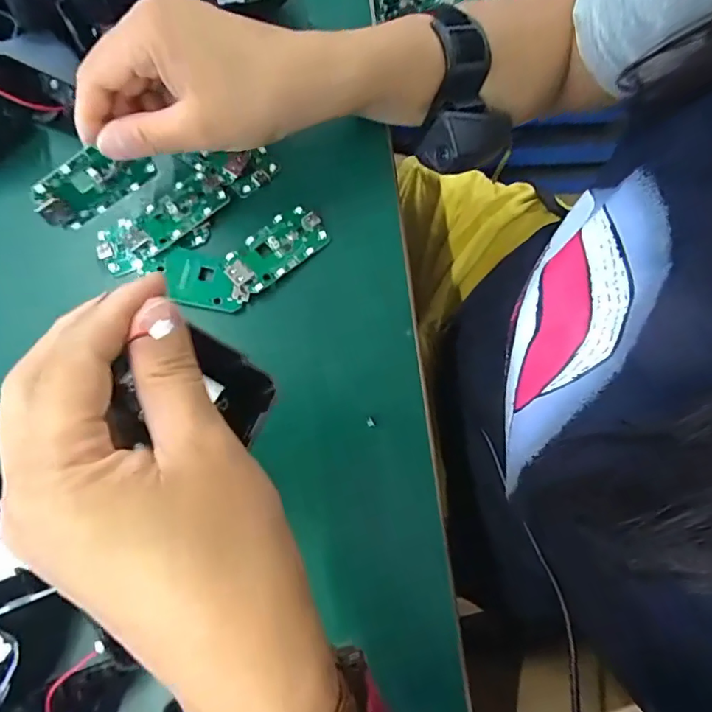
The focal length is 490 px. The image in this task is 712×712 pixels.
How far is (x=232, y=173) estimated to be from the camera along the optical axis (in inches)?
11.52

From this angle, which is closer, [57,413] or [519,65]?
[57,413]

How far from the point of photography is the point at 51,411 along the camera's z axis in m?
0.127

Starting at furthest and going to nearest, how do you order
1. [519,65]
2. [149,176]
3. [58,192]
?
[519,65], [149,176], [58,192]

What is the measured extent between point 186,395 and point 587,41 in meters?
0.319

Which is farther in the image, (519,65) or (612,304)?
(519,65)

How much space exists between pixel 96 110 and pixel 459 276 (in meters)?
0.300

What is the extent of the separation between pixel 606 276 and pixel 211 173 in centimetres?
22.7

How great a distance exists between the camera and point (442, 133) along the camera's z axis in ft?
0.938

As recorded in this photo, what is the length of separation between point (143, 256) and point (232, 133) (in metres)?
0.089

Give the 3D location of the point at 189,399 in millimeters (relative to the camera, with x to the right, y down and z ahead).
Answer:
(-50, 13, 146)

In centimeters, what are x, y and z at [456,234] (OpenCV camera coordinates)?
(9.2, -11.2, 44.5)

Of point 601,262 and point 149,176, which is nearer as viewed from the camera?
point 601,262

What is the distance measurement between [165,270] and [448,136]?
0.596ft

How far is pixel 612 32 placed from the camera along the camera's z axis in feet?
0.919

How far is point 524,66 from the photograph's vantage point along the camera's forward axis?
12.36 inches

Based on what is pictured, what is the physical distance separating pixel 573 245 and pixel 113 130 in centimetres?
23.6

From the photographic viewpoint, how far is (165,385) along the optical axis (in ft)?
0.482

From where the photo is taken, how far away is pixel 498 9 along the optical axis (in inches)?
11.90

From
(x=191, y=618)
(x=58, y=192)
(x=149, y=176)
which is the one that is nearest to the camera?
(x=191, y=618)

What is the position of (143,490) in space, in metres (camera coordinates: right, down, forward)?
(-0.054, 0.034, 0.124)

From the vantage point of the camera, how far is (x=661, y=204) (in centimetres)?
21.5

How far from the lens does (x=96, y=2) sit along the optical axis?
0.278 meters
